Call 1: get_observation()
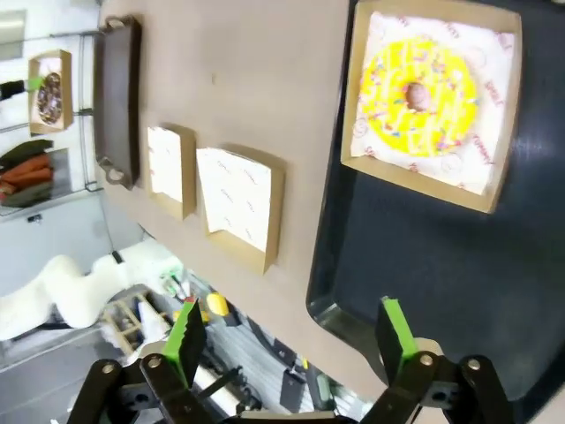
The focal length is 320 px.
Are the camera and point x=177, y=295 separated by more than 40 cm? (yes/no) yes
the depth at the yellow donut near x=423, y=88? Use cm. ~20.1 cm
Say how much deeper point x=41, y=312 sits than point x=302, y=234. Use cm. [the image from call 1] ~21.9 cm
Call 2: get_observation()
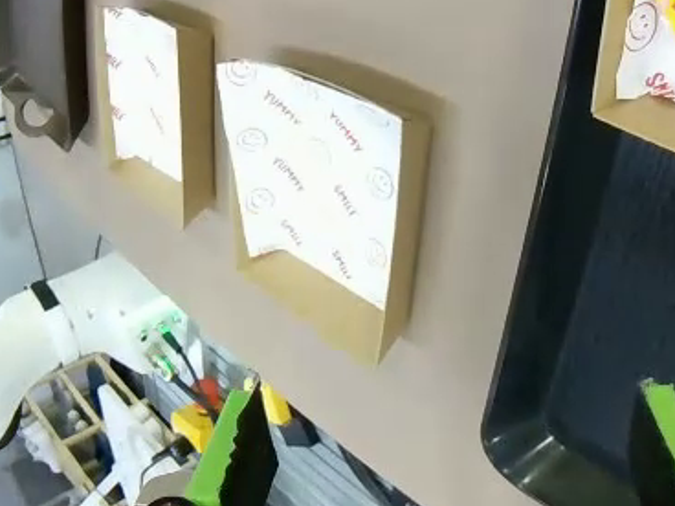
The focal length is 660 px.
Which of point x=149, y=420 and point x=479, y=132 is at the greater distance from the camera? point x=149, y=420
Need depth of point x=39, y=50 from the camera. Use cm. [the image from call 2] ~67.5 cm
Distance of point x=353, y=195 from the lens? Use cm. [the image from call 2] ~36.7 cm
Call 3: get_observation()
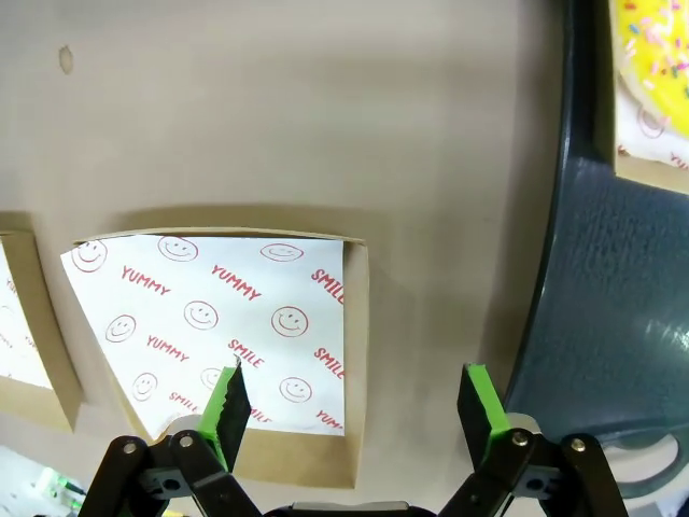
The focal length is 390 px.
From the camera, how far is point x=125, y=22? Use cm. ~13.5 cm
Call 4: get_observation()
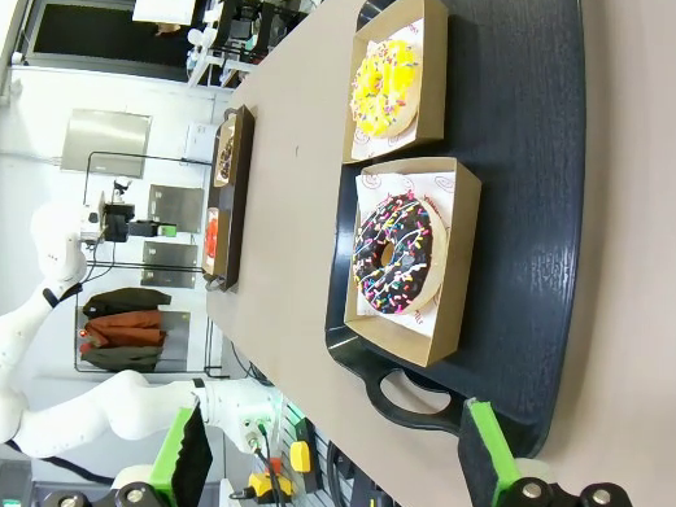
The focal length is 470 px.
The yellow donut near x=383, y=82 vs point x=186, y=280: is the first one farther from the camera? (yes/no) no
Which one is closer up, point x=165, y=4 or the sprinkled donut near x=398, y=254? the sprinkled donut near x=398, y=254
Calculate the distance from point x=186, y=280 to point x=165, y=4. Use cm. ~249.8 cm
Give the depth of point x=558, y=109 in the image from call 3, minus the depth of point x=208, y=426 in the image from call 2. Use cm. -75.4 cm
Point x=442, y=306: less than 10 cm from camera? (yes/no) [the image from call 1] no
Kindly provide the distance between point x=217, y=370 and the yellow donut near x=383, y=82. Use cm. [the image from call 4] ~440.0 cm
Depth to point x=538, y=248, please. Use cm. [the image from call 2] ~25.7 cm
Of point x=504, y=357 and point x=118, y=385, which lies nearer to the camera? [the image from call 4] point x=504, y=357
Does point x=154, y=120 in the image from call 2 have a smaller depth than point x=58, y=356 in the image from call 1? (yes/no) yes
